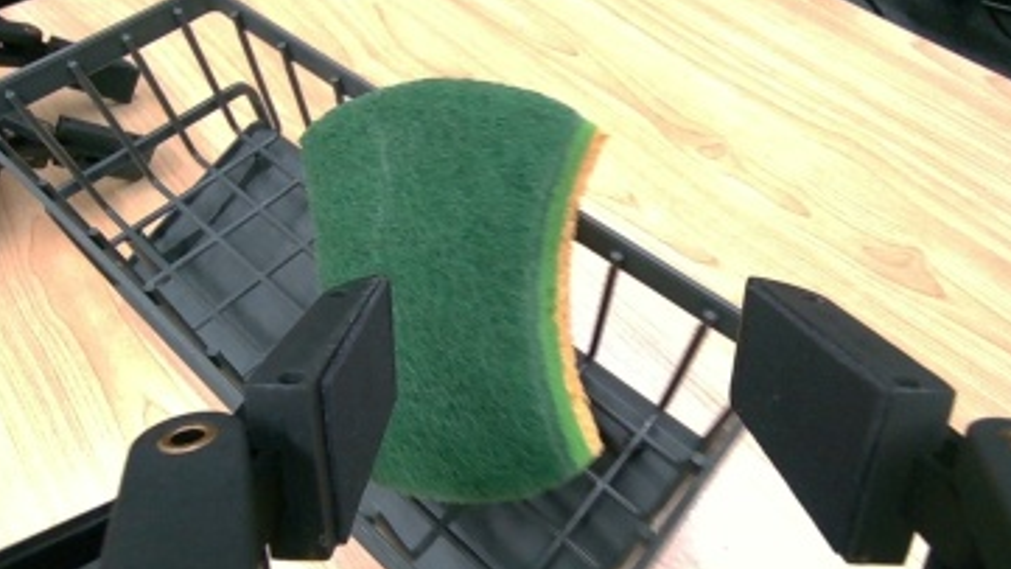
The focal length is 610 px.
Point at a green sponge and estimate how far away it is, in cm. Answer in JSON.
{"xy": [446, 301], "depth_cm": 14.1}
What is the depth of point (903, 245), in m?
0.284
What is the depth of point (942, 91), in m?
0.345
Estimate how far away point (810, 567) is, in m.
0.207
